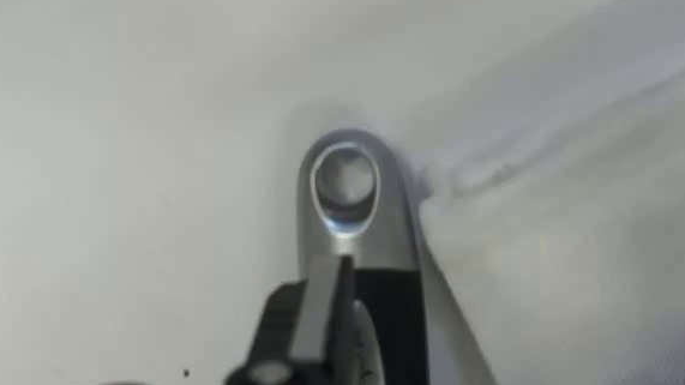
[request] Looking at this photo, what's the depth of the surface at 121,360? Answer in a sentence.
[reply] It's about 24.3 cm away.
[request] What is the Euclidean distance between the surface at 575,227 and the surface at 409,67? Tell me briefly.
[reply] Just about 5.7 cm.
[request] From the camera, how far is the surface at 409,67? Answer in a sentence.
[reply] I'd say 21.7 cm.
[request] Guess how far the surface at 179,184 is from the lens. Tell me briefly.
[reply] Approximately 23.1 cm.
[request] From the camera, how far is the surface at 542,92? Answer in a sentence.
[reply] It's about 21.3 cm away.
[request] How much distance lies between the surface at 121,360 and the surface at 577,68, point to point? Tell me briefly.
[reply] Straight line: 14.2 cm.
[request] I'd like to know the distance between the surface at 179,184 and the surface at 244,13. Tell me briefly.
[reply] 4.7 cm or so.
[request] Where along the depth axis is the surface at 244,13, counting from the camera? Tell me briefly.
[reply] Maybe 22.0 cm.
